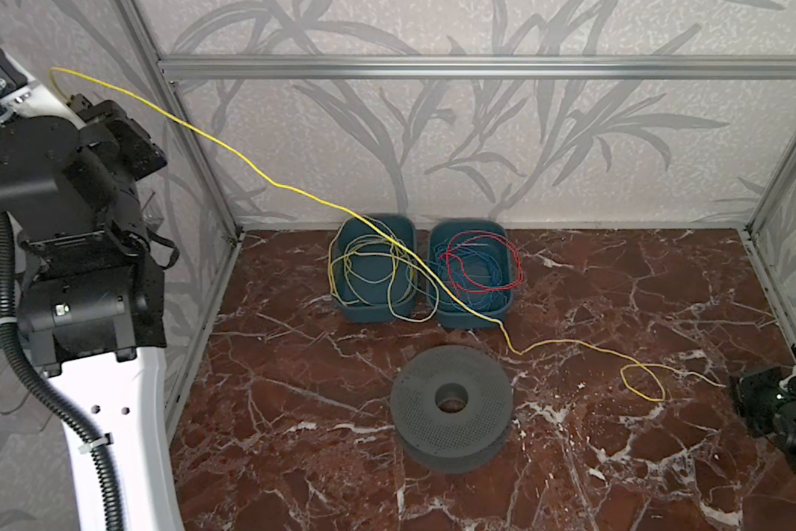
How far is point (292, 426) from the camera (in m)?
0.936
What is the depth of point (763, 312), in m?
1.096
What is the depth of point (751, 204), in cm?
122.9
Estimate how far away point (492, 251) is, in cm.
117.1
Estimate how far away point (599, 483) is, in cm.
88.2
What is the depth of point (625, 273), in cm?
115.8
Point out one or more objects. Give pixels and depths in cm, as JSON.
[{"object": "blue cable", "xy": [475, 271], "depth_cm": 116.5}, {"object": "grey perforated cable spool", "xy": [451, 404], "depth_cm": 96.0}, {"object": "red cable", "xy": [452, 256], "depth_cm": 106.3}]
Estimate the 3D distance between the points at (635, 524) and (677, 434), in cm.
17.6
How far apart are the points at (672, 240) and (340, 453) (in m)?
0.819
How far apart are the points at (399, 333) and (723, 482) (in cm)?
61.2
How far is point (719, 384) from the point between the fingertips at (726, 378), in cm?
2.2
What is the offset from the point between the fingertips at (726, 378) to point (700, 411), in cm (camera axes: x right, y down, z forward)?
-1.9, 6.9, 5.7
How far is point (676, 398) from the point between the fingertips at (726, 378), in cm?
10.2
